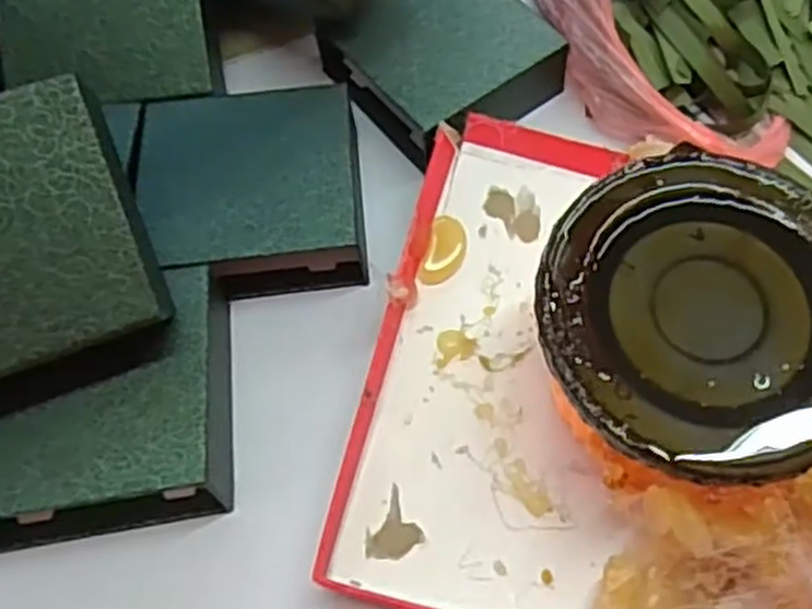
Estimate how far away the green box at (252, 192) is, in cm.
37.8
